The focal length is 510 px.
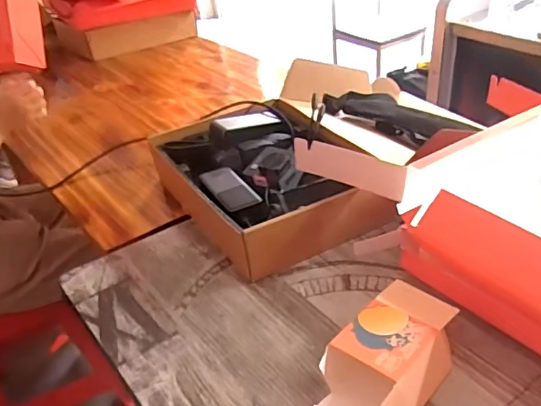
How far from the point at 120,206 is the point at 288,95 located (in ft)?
1.24

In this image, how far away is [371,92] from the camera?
1.12 m

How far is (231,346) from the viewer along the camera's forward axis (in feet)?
1.95

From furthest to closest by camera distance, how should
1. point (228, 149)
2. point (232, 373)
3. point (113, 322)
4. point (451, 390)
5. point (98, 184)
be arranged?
point (98, 184), point (228, 149), point (113, 322), point (232, 373), point (451, 390)

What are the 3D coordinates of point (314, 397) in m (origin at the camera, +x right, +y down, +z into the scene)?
(0.047, 0.207, 0.516)

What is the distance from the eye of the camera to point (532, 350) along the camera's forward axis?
511 mm

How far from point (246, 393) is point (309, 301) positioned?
0.15 m

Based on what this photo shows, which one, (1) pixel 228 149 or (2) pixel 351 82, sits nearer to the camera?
(1) pixel 228 149

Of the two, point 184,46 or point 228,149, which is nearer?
point 228,149

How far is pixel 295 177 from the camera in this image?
0.84m

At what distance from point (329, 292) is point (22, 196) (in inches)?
36.96

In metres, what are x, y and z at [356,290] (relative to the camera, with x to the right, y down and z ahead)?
(0.115, 0.116, 0.652)

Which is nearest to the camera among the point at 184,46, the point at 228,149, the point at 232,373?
the point at 232,373

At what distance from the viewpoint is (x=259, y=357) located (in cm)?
57.7

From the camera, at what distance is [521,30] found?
4.030ft

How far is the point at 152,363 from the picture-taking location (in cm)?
58.9

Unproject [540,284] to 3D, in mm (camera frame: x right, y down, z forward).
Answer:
(283, 85, 494)

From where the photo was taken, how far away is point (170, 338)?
2.039 feet

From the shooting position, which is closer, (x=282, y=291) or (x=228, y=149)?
(x=282, y=291)

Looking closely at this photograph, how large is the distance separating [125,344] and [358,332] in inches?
11.26

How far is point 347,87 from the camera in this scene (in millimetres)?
1067

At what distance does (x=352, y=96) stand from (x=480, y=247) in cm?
57.7

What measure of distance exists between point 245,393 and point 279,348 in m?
0.07
